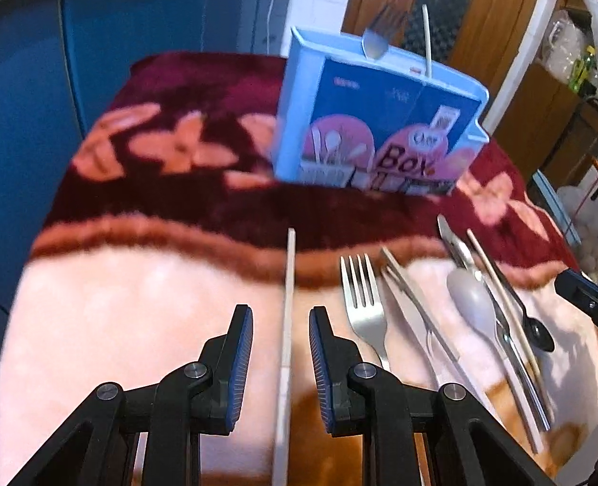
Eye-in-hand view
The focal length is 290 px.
farther from camera: pixel [329, 331] or the pale chopstick at [284, 340]? Given pixel [329, 331] and the pale chopstick at [284, 340], the farther one from the lens is the pale chopstick at [284, 340].
Kindly provide the distance between the pale chopstick at [284, 340] and pixel [278, 50]. A rough figure will do. The Euclidean distance from the pale chopstick at [284, 340] to pixel [278, 50] measures 1.58 m.
From this vantage point, how far off is the blanketed table at [108, 340]? A rough figure will do. Along the camera's viewing axis, the blanketed table at [108, 340] is 0.13 m out.
Is pixel [278, 50] more than 3 m from where the picture was taken? Answer yes or no. no
